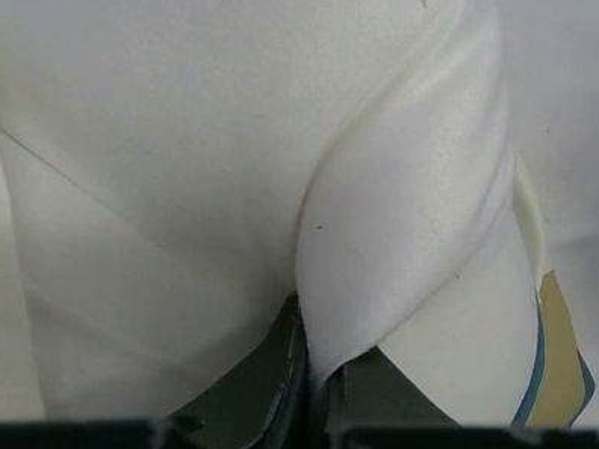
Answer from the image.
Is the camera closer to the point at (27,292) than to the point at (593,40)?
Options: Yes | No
Yes
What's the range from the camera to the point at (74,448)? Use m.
0.03m
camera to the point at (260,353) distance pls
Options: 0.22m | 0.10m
0.10m
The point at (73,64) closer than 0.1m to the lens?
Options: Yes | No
No
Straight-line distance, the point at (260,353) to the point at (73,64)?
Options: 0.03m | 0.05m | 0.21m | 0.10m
0.10m
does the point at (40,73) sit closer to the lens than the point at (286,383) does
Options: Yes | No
No
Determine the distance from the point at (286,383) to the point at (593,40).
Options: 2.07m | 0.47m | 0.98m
0.47m
